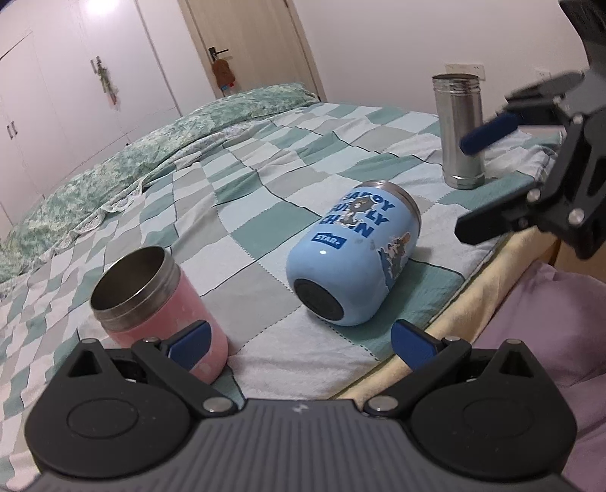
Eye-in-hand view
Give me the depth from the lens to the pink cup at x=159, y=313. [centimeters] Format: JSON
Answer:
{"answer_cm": 16.8}
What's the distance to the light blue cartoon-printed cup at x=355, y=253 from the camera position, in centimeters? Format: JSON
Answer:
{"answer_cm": 18.9}
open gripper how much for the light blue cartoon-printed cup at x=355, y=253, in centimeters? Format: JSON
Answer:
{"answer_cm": 7.4}
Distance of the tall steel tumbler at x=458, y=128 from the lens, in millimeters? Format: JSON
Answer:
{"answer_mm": 280}
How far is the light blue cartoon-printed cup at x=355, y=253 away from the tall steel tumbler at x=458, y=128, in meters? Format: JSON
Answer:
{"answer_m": 0.232}
